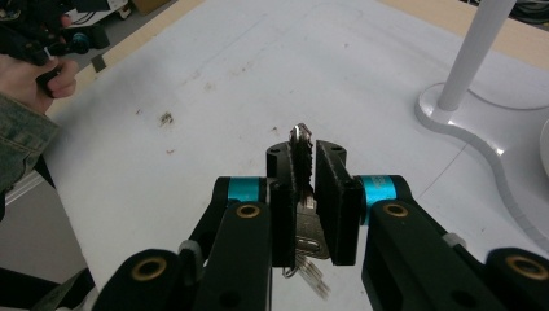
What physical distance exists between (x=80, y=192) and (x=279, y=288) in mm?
283

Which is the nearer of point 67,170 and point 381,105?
point 381,105

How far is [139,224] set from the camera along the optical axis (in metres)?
0.320

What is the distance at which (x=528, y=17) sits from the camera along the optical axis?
1.125 metres

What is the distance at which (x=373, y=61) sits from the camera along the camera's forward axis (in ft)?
1.165

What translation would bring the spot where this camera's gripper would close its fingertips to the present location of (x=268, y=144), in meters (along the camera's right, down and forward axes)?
(-0.015, -0.019, 0.220)

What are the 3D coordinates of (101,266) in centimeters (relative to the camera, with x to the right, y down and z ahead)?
(-18.9, 12.2, 30.6)

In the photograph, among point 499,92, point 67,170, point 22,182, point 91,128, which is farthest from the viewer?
point 22,182

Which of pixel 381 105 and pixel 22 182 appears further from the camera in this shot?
pixel 22 182

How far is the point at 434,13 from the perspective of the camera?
0.369m

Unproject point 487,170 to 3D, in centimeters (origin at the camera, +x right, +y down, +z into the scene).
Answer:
(20.3, 1.5, 26.6)

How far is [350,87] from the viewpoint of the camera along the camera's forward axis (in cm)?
34.4

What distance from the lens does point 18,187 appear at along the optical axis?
1292mm

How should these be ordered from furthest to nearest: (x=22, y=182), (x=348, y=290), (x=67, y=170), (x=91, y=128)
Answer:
(x=22, y=182) > (x=91, y=128) > (x=67, y=170) > (x=348, y=290)

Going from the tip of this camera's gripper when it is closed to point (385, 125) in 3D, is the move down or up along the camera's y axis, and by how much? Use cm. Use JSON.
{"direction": "up", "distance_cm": 4.0}

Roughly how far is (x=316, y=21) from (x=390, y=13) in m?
0.102

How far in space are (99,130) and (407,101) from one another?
416mm

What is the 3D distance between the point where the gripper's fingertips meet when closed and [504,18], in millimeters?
210

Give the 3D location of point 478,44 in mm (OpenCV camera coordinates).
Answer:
(162, -87, 221)

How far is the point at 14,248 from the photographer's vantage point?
1.156 metres

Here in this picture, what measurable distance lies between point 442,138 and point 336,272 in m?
0.175

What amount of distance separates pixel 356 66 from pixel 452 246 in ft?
1.081

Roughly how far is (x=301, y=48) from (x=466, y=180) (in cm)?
26.0

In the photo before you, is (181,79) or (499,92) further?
(181,79)

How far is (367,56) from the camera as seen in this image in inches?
14.22

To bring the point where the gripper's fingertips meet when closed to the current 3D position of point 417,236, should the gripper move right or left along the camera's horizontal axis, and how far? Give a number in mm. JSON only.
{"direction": "right", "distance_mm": 22}

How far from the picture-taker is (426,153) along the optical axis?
0.286 meters
